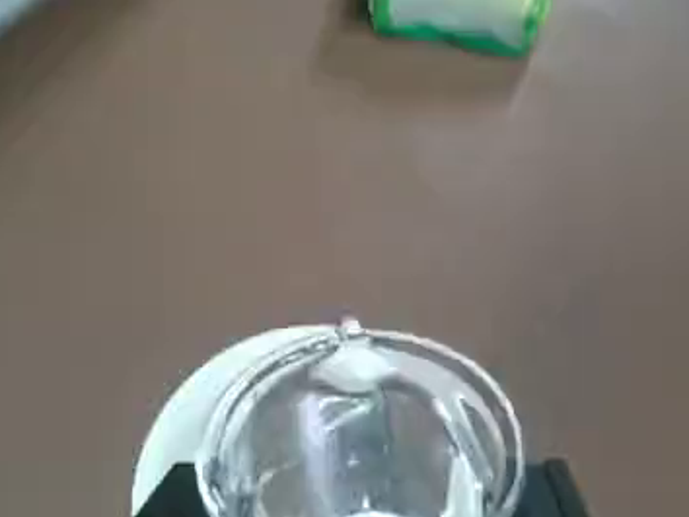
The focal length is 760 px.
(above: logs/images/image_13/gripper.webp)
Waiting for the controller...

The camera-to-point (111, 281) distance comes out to 33.3 cm.
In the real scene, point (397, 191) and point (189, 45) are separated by 14.6 cm, point to point.
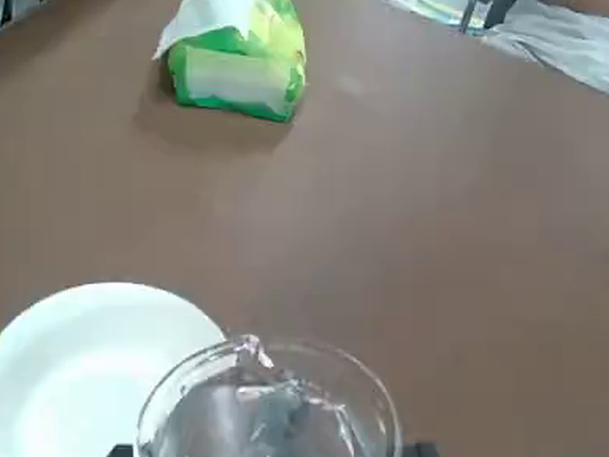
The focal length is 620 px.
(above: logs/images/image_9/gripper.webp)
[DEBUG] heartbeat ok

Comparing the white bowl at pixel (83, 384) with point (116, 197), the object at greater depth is point (116, 197).
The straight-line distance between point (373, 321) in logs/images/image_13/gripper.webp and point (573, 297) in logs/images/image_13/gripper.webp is 10.1 cm.
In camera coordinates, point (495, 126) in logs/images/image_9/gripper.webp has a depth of 62.5 cm.
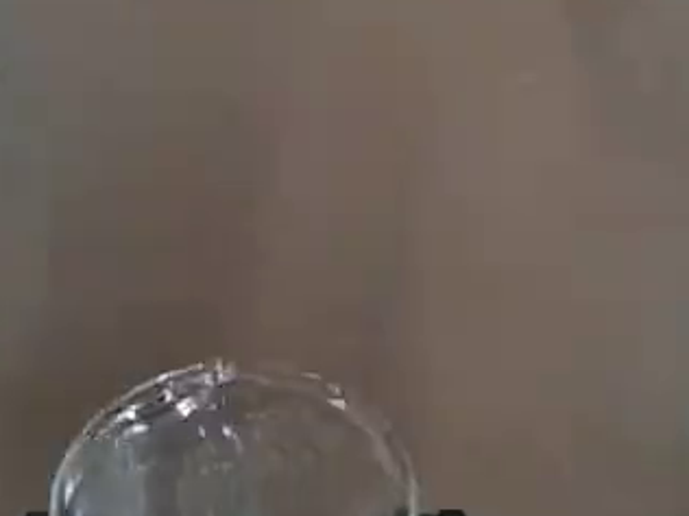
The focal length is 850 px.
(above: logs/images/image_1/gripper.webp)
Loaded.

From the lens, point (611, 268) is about 43.7 cm away.
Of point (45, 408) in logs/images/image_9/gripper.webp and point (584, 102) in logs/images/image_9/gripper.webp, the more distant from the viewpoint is point (584, 102) in logs/images/image_9/gripper.webp.
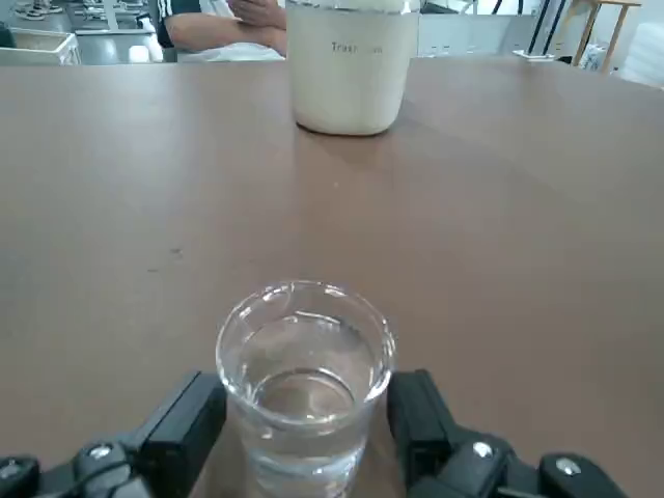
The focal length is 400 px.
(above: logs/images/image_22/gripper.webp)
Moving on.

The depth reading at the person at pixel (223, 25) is 106.8 cm.
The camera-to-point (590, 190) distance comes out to 38.1 cm.
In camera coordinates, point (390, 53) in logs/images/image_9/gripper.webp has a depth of 67.2 cm.
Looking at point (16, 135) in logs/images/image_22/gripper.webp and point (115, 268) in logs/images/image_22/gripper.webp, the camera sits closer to point (115, 268) in logs/images/image_22/gripper.webp.
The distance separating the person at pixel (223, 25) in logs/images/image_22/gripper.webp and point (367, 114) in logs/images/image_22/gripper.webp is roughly 86.4 cm.
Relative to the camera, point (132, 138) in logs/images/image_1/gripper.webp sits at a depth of 33.6 cm.
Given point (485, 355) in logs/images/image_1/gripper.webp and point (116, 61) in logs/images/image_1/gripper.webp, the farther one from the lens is point (485, 355) in logs/images/image_1/gripper.webp.
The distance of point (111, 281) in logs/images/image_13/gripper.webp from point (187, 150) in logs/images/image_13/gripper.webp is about 8.1 cm.
